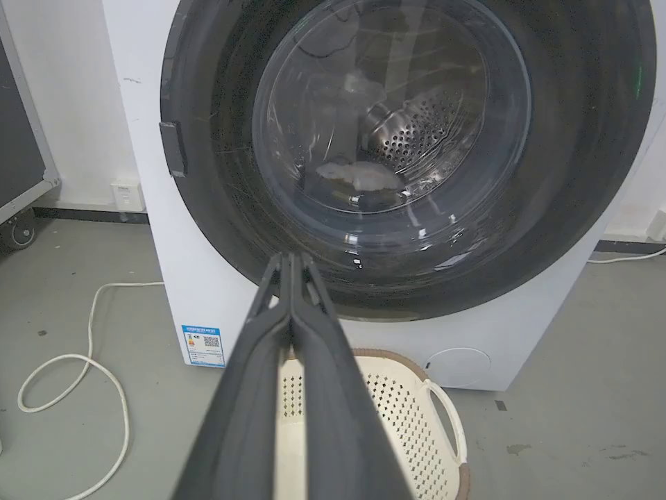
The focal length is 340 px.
proximity winner the steel drum at x=409, y=132 vs the spot at pixel x=612, y=149	spot at pixel x=612, y=149
foreground pick, the spot at pixel x=175, y=462 vs the spot at pixel x=125, y=353	spot at pixel x=175, y=462
the spot at pixel x=521, y=92 camera range (centimeters)	37
